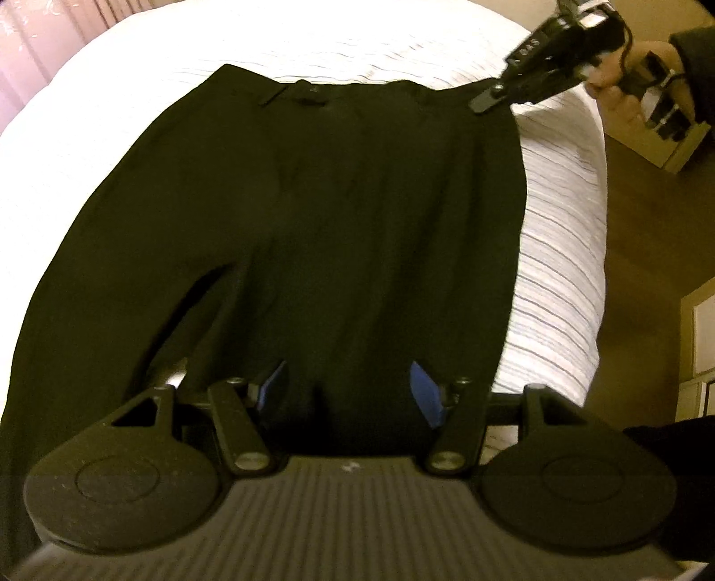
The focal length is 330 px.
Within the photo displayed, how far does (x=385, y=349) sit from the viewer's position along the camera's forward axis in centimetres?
16.4

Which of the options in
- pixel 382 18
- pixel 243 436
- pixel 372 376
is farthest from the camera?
pixel 382 18

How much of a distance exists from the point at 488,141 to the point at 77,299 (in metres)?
0.31

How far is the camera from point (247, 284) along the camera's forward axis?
0.576ft

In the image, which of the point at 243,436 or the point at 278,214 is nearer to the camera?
the point at 243,436

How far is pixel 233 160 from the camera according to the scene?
208mm

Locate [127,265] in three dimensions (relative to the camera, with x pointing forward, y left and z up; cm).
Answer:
(18.0, 15.0, 2.4)

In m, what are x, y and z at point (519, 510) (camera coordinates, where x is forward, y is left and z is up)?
(0.044, -0.029, -0.036)

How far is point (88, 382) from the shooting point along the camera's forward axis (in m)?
0.15

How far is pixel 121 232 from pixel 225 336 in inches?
4.77

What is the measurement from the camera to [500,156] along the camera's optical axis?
0.20 meters

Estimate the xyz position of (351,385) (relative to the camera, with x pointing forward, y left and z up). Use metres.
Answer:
(0.157, 0.002, -0.041)

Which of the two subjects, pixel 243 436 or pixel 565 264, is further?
pixel 565 264

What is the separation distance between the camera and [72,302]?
167mm

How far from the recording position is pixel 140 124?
0.25 m

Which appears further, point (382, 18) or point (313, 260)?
point (382, 18)

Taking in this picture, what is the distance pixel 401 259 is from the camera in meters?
0.18

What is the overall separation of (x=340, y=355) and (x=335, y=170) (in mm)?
114

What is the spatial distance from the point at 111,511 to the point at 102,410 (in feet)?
0.51

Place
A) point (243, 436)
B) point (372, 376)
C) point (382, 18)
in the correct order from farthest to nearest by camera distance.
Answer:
1. point (382, 18)
2. point (372, 376)
3. point (243, 436)

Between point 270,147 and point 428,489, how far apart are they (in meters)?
0.22

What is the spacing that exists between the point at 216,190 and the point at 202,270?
2.31 inches

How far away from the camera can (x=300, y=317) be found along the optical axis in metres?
0.17
